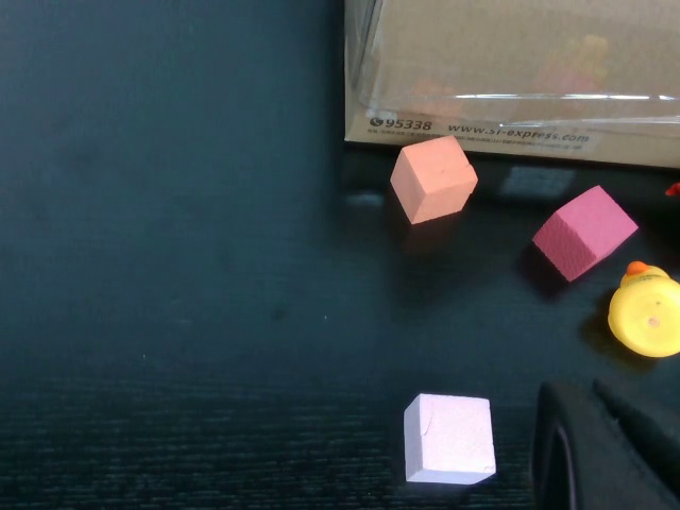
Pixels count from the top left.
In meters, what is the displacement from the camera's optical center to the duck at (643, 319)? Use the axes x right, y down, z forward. (0.171, 0.031, 0.360)
